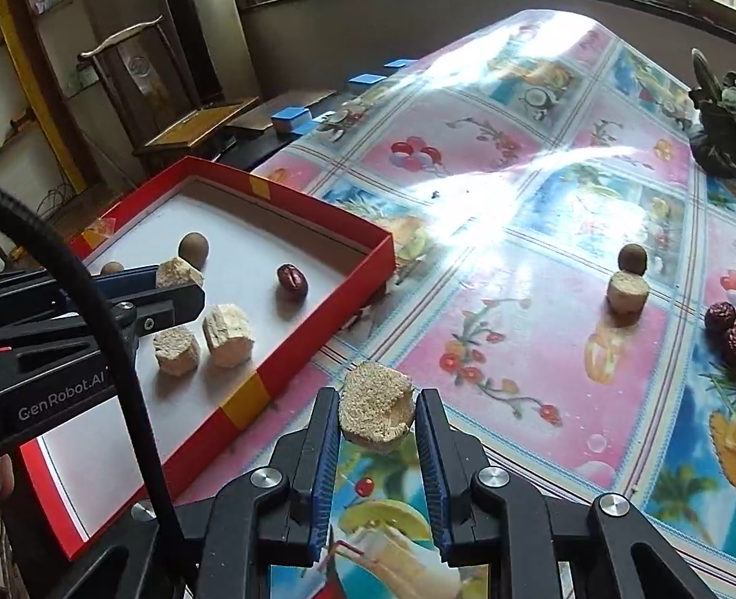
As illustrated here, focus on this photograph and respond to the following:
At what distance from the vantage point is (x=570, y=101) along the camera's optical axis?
353 millimetres

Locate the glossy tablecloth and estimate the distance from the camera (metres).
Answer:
(497, 295), 0.232 metres

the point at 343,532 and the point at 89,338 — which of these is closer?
the point at 89,338

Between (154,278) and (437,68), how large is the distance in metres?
0.371

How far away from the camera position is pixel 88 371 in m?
0.096

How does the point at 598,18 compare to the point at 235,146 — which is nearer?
the point at 598,18

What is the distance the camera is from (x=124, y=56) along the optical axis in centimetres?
117.7

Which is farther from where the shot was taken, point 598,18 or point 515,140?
point 598,18

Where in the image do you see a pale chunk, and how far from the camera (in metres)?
(627, 292), 0.196 metres

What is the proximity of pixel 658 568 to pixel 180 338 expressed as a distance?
0.236 meters

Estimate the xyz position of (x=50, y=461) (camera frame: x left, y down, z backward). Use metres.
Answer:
(0.209, 0.106, -0.184)

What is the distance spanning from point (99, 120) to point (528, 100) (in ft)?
6.304

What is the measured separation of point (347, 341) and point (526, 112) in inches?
11.77

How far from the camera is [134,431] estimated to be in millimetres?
50

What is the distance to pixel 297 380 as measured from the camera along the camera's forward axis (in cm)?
21.4

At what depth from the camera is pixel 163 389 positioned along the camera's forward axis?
214 mm

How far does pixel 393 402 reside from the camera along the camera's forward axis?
0.390 feet

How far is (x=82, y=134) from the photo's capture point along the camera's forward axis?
1413 millimetres

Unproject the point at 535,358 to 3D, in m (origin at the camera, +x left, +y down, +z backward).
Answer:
(-0.090, 0.031, -0.199)
